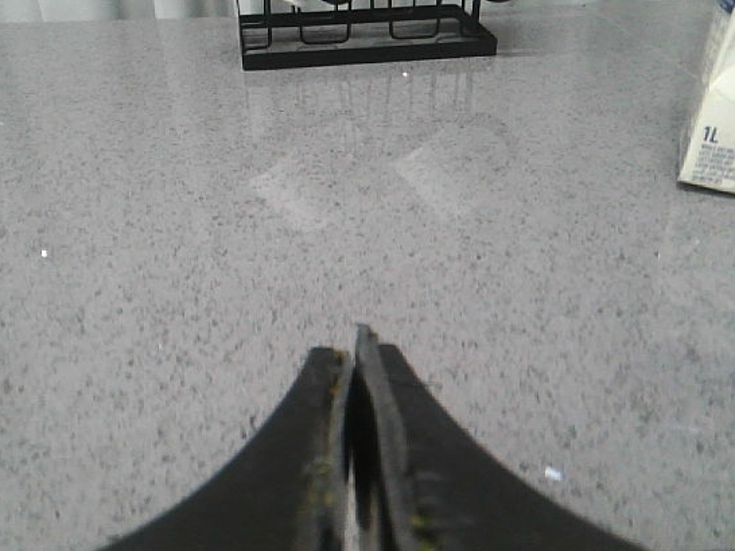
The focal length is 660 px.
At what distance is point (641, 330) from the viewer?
0.281m

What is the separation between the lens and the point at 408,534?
0.066 metres

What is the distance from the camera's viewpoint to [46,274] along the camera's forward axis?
0.313 m

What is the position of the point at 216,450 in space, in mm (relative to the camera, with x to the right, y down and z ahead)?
(-52, 60, 229)

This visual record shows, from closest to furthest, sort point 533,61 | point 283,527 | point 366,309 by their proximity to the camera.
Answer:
point 283,527 → point 366,309 → point 533,61

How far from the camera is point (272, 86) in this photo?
1.722 ft

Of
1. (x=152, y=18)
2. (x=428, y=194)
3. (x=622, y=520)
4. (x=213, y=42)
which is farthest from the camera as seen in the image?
(x=152, y=18)

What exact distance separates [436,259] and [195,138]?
8.24 inches

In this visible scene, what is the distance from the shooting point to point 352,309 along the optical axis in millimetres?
292

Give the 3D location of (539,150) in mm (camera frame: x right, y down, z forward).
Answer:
(110, -81, 424)

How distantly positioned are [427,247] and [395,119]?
169 millimetres

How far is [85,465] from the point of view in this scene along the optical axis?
0.224 meters

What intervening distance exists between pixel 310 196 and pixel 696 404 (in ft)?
0.715

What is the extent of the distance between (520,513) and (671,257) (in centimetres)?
28.9

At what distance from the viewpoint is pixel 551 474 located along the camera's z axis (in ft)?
0.729

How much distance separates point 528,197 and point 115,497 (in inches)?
10.24

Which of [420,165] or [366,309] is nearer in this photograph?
[366,309]

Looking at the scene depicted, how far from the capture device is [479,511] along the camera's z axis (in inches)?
2.70

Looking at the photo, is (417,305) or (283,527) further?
(417,305)

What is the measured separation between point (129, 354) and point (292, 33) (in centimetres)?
44.0

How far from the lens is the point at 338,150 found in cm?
42.5

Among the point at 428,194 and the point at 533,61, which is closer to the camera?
the point at 428,194

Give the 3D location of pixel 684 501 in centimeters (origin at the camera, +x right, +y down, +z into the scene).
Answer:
(9.9, 7.0, 21.4)
